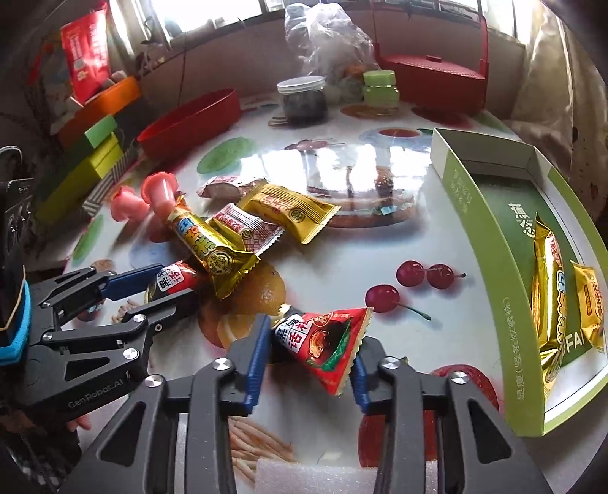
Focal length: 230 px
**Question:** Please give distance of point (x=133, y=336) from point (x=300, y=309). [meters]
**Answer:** I get 0.10 m.

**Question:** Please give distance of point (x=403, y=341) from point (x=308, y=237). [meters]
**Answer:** I get 0.09 m.

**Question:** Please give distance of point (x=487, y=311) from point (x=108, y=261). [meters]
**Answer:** I get 0.36 m.

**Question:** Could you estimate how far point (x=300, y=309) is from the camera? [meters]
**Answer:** Its depth is about 0.14 m.

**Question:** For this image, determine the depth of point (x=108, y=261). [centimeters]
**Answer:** Estimated at 21 cm.

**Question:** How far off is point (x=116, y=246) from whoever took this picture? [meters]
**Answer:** 0.22 m.

